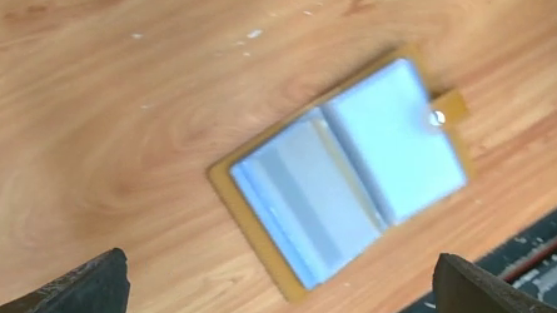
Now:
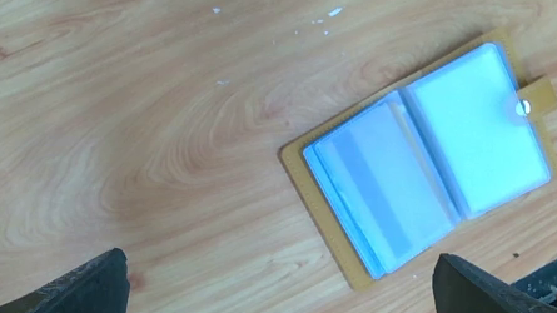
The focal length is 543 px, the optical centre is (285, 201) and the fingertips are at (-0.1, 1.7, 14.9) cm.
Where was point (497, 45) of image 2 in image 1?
[409, 61]
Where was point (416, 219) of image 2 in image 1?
[344, 229]
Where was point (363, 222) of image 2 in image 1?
[294, 235]
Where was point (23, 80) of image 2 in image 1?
out of view
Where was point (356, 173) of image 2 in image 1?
[283, 188]
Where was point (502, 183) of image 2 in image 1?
[423, 189]
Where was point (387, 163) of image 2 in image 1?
[313, 176]
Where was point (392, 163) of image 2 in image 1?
[318, 176]
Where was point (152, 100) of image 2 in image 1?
[76, 127]
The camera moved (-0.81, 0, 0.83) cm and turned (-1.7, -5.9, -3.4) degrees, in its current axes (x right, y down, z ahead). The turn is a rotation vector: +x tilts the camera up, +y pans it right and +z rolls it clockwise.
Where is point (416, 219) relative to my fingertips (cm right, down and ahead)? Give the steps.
Same point in image 1: (344, 229)
Lens distortion: small
Without the rotation = (344, 229) rotated by (1.7, 5.9, 3.4) degrees = (400, 218)
Parallax in x = 400 − 416 = -16 px
Pixels from centre = 400 − 285 = 115 px
Depth = (focal length × move right − pixels from centre × move ahead) / parallax = (543 × (-0.81) − 115 × 0.83) / (-16) = (-439.83 − 95.45) / (-16) = -535.28 / (-16) = 33.5 cm
Right of the camera = (x − centre x) × depth / focal length = (416 − 285) × 33.5 / 543 = 8.1 cm
Down from the camera = (y − centre y) × depth / focal length = (219 − 201) × 33.5 / 543 = 1.1 cm
Offset = (right, down, depth) − fingertips = (8.1, 1.1, 33.5) − (-0.1, 1.7, 14.9) = (8.2, -0.6, 18.6) cm
Between the fingers? no
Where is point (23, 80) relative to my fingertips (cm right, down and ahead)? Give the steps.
Same point in image 1: out of view, so can't triangulate
Depth by eye ≈ 28.4 cm
Right of the camera = (x − centre x) × depth / focal length = (23 − 285) × 28.4 / 543 = -13.7 cm
Down from the camera = (y − centre y) × depth / focal length = (80 − 201) × 28.4 / 543 = -6.3 cm
Offset = (right, down, depth) − fingertips = (-13.7, -6.3, 28.4) − (-0.1, 1.7, 14.9) = (-13.6, -8.0, 13.5) cm
Between the fingers? no
